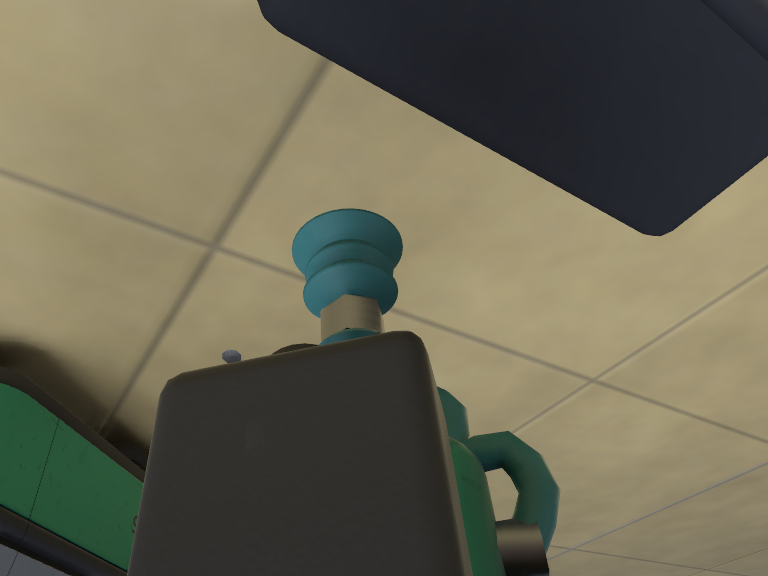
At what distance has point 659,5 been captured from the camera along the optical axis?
0.24 meters

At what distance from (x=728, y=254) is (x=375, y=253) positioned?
1.921ft

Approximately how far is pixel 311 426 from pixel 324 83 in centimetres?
39.2

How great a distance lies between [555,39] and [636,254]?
0.39 meters

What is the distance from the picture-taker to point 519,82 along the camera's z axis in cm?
25.7

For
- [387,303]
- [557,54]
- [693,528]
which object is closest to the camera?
[387,303]

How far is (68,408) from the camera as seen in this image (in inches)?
27.62

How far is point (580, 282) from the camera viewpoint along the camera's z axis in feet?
2.00

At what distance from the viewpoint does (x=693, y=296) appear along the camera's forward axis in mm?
644

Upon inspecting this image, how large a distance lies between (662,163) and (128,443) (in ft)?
2.36

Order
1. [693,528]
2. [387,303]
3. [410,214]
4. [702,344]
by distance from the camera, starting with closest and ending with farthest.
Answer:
[387,303], [410,214], [702,344], [693,528]

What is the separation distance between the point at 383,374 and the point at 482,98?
0.728 feet

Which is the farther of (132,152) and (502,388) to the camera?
(502,388)

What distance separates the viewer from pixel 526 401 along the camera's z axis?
78.5 cm

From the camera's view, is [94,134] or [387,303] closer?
[387,303]

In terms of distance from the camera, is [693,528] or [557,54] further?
[693,528]

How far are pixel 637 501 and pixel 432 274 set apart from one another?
0.79 m

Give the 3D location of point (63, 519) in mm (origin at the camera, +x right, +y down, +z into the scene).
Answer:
(-314, 227, 587)

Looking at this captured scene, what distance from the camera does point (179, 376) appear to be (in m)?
0.07

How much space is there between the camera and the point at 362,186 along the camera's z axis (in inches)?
19.33

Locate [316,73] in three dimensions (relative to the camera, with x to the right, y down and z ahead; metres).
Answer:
(-0.047, -0.148, 0.413)

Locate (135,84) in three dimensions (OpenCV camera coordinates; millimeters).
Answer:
(-169, -139, 407)

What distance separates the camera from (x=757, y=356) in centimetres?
75.1
